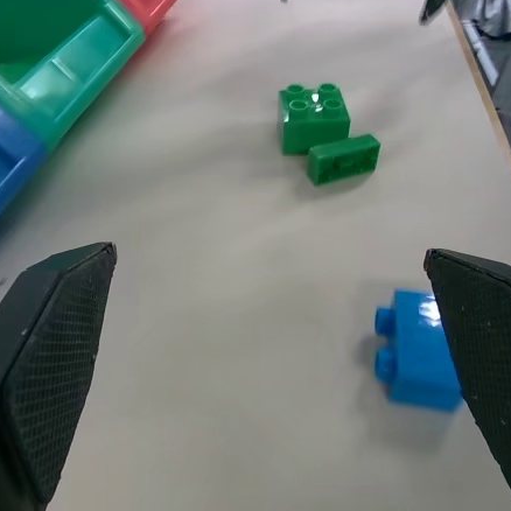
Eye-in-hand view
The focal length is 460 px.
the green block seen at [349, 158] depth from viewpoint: 208 mm
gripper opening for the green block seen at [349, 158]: 17 mm
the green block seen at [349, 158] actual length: 34 mm
